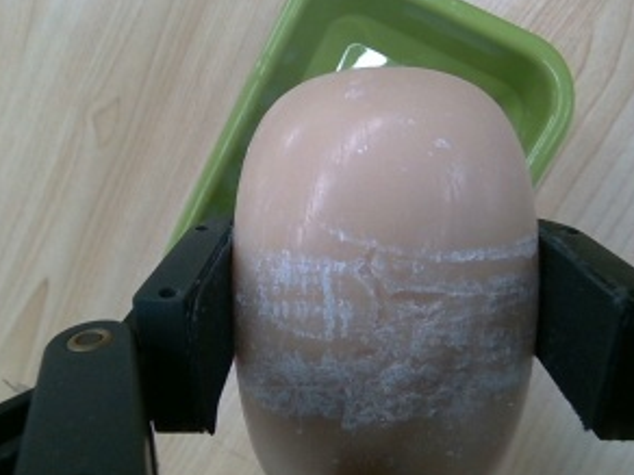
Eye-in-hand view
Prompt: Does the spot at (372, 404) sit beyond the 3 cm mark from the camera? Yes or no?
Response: Yes

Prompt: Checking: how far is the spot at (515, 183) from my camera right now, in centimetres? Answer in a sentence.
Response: The distance from the camera to the spot at (515, 183) is 7.4 cm.

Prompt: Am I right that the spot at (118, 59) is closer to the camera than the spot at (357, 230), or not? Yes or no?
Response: No

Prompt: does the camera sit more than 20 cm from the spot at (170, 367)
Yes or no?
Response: No

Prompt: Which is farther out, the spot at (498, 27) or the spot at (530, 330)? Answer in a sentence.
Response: Of the two, the spot at (498, 27) and the spot at (530, 330), the farther is the spot at (498, 27).

